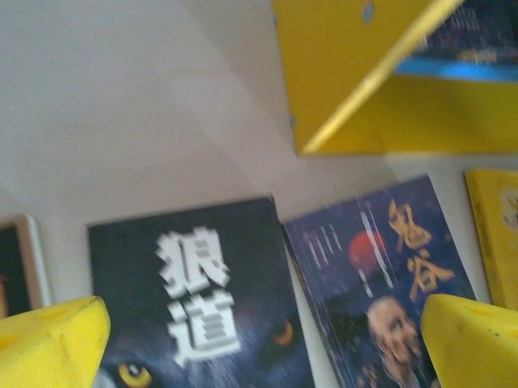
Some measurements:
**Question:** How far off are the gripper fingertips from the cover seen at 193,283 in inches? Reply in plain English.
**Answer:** About 6 in straight-line.

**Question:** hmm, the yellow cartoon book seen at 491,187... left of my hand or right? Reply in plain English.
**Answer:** Right, I think.

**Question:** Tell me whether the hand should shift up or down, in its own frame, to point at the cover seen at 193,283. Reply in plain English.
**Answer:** To aim directly at the cover seen at 193,283, the end effector must shift, in its own frame, down.

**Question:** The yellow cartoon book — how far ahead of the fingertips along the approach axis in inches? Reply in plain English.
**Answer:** Around 10 in forward.

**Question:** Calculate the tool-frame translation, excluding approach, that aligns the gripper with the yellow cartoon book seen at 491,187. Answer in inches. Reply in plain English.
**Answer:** Move the gripper 10 in right and 3 in down.

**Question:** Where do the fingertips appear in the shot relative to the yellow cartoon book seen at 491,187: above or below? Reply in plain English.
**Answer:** The fingertips appear below the yellow cartoon book seen at 491,187 in the shot.

